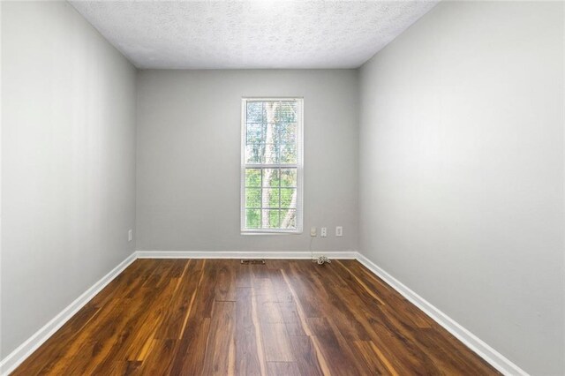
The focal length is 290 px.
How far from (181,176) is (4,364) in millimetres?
2495

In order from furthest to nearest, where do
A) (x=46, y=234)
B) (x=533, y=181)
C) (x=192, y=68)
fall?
1. (x=192, y=68)
2. (x=46, y=234)
3. (x=533, y=181)

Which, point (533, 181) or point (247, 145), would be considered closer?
point (533, 181)

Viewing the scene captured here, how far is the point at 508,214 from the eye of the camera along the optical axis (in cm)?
170

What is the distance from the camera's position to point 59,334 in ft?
6.72

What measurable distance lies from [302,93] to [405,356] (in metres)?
3.13

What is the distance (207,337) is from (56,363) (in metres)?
0.88

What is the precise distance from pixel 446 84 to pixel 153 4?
2.39 metres

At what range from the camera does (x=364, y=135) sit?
12.4ft

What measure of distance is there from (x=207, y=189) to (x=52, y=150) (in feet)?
6.25

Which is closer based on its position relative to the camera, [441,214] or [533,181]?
[533,181]

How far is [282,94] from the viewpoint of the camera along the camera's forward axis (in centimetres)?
387

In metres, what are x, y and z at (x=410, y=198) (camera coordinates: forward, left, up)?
(2.73, -1.19, -0.09)

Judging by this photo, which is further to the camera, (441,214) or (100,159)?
(100,159)

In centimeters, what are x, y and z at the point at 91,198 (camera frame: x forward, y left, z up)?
(269, 176, -9)

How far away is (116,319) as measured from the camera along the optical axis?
2.26 m

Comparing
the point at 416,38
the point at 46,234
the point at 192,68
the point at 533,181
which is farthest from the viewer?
the point at 192,68

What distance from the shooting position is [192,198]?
3.87 m

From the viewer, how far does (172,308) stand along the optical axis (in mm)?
2434

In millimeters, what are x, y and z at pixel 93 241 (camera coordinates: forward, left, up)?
(2734, 1768, -499)

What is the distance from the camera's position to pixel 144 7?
2.39 metres

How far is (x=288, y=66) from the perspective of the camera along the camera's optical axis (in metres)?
3.75

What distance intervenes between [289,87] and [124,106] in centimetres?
202
